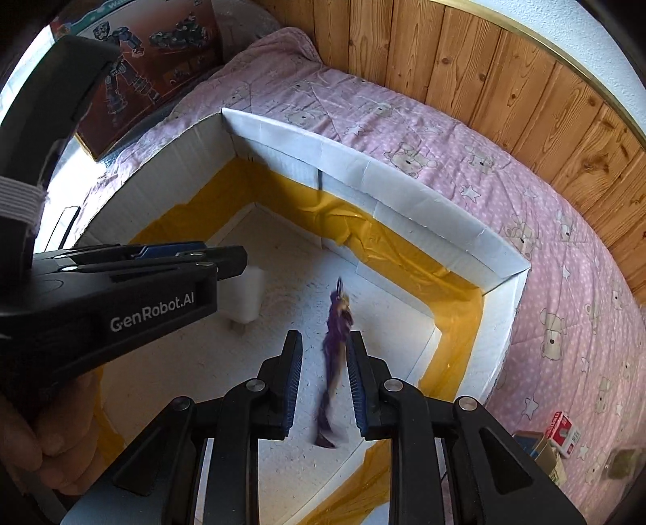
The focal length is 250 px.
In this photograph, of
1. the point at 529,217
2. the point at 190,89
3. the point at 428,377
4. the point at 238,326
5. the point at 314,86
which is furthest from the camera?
the point at 190,89

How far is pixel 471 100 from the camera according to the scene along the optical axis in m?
0.285

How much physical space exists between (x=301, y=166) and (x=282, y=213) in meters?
0.077

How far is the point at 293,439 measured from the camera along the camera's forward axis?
0.543 ft

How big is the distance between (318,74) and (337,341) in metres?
0.507

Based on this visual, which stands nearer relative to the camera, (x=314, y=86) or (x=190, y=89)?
(x=314, y=86)

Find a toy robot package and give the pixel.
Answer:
[154, 61]

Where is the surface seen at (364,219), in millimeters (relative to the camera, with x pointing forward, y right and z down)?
(155, 27, -35)

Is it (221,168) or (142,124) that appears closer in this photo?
(221,168)

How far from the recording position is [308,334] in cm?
20.0

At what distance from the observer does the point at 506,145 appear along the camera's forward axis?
0.976ft

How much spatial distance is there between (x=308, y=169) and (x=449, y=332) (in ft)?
0.483

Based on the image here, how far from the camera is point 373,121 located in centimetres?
31.5

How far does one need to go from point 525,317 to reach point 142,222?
36.1cm

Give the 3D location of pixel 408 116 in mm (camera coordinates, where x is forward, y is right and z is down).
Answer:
(325, 138, -253)

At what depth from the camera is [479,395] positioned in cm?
7.5

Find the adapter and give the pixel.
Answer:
(246, 297)

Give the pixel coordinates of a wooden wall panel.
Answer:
[505,81]

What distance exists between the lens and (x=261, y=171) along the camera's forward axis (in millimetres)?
183

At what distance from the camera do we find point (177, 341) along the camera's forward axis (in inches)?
7.78
